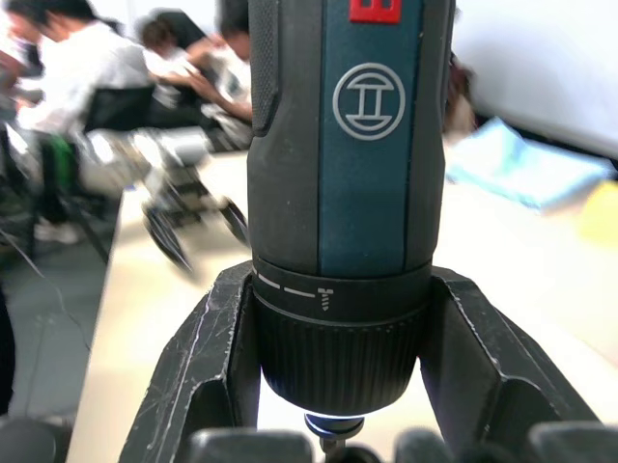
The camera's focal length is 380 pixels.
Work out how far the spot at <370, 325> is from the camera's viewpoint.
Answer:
7.0 centimeters
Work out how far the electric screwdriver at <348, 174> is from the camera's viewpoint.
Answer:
6.3 centimeters
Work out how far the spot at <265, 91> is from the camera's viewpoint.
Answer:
6.6 centimeters
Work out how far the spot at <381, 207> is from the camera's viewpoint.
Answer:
6.5 centimeters
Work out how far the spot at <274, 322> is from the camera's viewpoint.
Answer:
7.5 centimeters
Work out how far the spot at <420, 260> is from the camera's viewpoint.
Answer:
7.1 centimeters
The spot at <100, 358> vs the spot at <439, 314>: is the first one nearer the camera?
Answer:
no
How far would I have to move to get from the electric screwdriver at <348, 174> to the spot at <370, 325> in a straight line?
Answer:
2.8 centimeters
